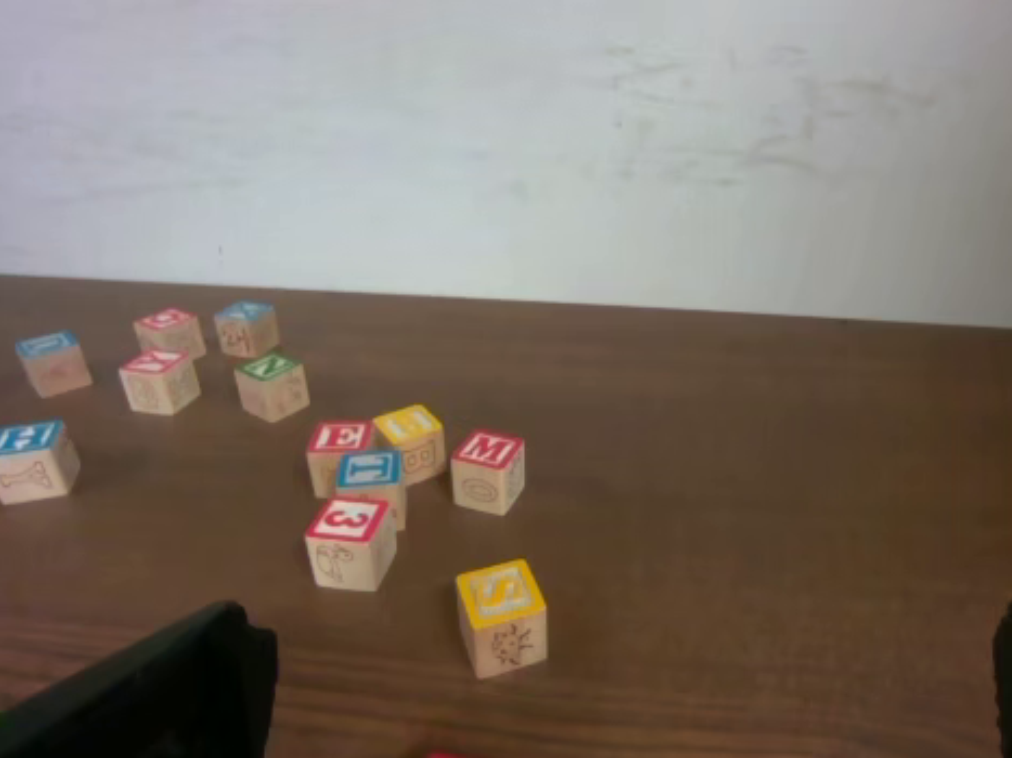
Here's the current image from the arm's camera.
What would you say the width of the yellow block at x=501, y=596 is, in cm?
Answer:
2.9 cm
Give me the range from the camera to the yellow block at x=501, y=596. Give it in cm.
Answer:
28.4 cm
